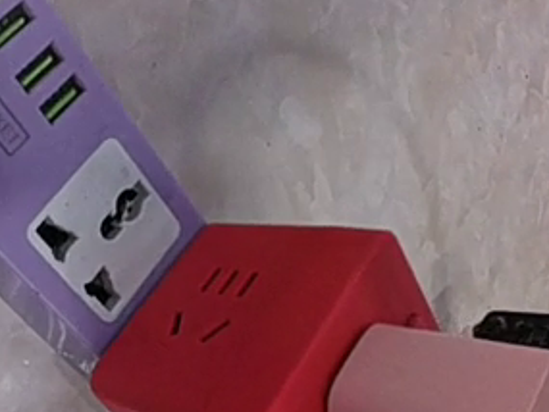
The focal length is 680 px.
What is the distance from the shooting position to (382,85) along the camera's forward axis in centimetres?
30.2

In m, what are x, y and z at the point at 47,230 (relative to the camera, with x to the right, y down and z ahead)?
(-0.053, 0.005, 0.153)

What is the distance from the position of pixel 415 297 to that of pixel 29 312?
3.78 inches

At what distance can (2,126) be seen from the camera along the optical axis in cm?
14.4

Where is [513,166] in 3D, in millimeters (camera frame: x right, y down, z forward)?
(151, -27, 415)

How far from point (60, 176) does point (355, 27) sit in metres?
0.17

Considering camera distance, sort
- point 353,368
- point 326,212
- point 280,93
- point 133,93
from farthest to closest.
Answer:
point 326,212 → point 280,93 → point 133,93 → point 353,368

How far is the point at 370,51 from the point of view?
29.5 centimetres

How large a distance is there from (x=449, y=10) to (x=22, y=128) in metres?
0.27

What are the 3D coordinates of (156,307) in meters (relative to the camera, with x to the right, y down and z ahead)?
(-0.030, 0.025, 0.168)

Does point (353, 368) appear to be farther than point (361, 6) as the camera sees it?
No

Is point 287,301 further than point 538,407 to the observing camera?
Yes

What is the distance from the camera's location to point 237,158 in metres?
0.24

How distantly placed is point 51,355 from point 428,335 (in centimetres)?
11.1

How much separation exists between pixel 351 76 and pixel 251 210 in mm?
82

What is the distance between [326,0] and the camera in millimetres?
272

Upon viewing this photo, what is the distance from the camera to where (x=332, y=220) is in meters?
0.28

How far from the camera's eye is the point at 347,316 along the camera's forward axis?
0.456 ft

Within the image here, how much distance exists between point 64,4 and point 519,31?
1.077 ft

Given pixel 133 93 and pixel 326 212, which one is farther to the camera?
pixel 326 212

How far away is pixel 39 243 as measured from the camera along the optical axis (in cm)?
15.2

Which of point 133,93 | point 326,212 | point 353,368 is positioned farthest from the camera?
point 326,212

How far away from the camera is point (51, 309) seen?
15.5 cm
